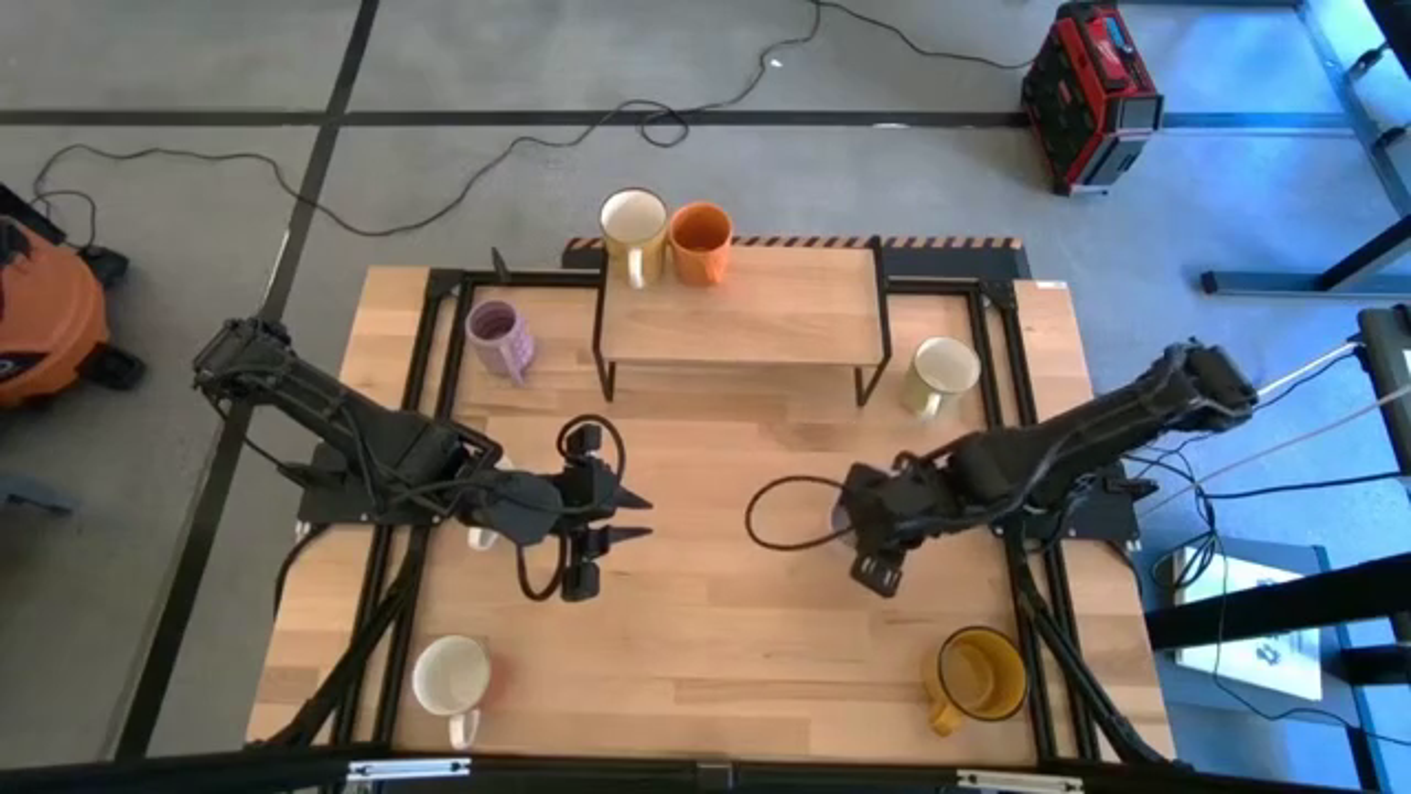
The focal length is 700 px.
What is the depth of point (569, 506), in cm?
67.8
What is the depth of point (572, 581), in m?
0.69
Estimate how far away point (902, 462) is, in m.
0.87
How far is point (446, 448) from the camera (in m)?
0.65
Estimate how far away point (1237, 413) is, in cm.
67.4
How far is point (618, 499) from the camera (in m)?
0.77
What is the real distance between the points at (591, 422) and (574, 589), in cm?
17.4
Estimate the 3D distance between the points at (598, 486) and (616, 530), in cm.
9.0
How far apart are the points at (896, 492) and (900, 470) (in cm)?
15.1
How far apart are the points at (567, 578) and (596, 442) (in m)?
0.14
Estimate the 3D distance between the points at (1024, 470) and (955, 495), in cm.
8.6
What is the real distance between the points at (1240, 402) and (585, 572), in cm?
66.4
